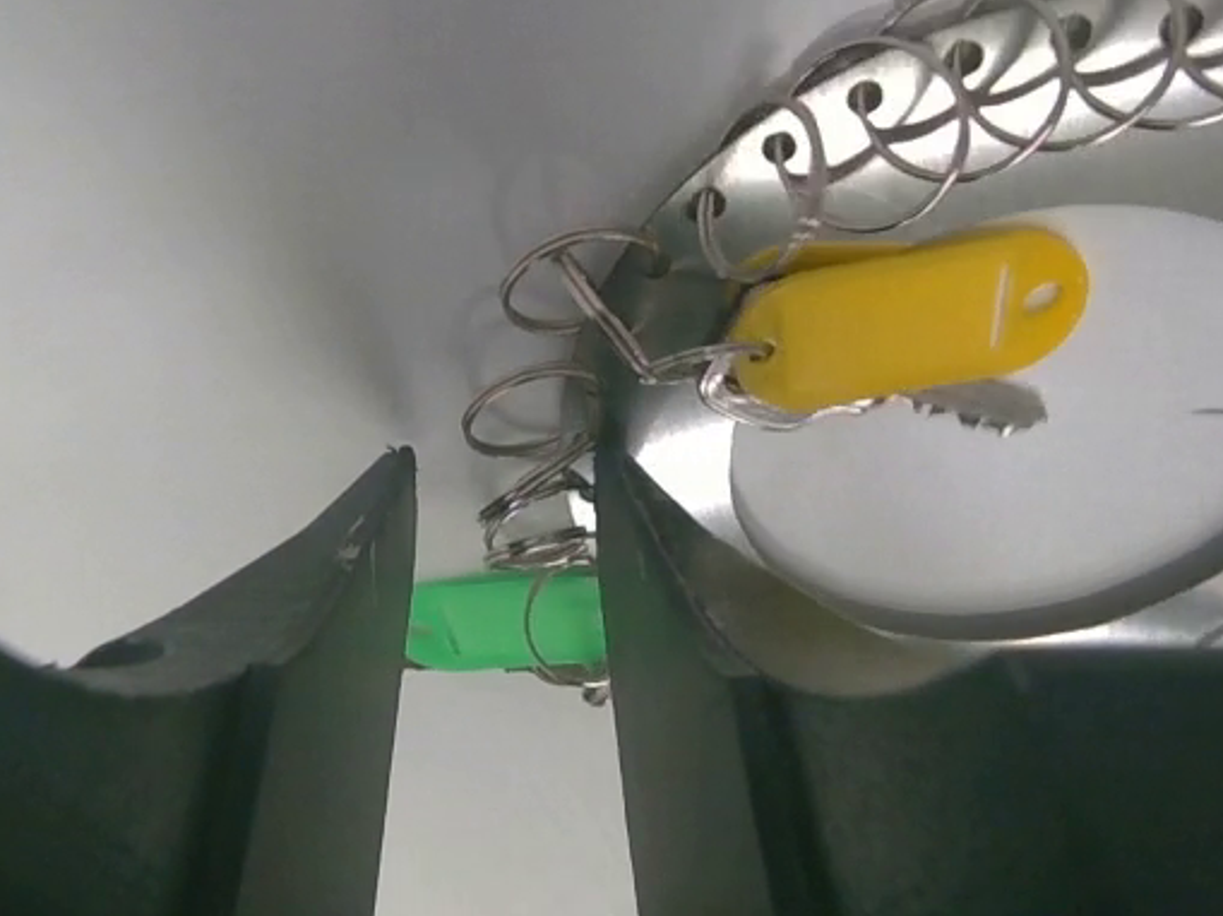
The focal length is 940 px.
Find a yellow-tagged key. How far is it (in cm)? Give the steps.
Position in the image: (967, 308)
Opposite edges: (768, 341), (1087, 281)
Apparent span = √((1087 − 768)² + (341 − 281)²) = 325 px
Real span ≈ 4.3 cm
Depth = focal length × real span / apparent span = 940 × 4.3 / 325 = 12.4 cm
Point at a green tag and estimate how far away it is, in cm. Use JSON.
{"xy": [469, 621], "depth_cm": 18.0}
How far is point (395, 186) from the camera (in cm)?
13.3
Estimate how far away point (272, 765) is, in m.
0.063
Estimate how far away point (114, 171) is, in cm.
13.6
